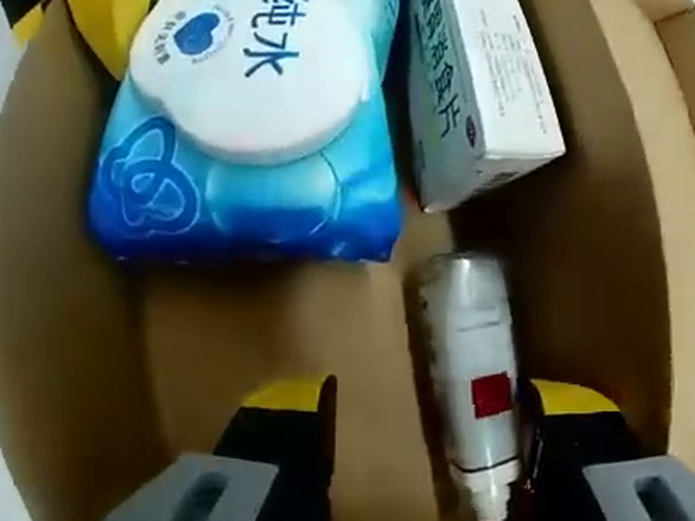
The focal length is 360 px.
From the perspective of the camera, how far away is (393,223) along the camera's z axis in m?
0.095

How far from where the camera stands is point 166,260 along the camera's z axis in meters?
0.106

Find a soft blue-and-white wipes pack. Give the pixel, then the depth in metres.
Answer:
(257, 81), 0.080 metres

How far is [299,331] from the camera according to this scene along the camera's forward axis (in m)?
0.134

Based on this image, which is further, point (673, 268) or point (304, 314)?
point (304, 314)

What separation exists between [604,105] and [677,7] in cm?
18.8

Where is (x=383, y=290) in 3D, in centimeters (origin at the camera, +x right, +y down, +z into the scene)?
(1.4, 1.2, 14.0)

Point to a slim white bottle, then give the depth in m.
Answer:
(473, 376), 0.111 m

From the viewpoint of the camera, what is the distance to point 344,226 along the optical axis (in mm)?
94

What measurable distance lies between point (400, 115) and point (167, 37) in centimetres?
10.3

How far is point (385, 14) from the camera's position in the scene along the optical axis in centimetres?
10.3

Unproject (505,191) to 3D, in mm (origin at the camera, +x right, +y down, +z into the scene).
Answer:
(57, -25, 119)

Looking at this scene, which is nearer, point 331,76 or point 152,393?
point 331,76

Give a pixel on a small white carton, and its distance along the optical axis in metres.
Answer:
[476, 56], 0.086 metres

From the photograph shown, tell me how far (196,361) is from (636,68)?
0.606ft

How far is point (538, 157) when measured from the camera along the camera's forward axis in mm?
85

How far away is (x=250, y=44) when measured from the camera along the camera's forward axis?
80mm

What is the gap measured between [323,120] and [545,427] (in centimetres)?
9.3

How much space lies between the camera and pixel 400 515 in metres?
0.128

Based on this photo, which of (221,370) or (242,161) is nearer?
(242,161)
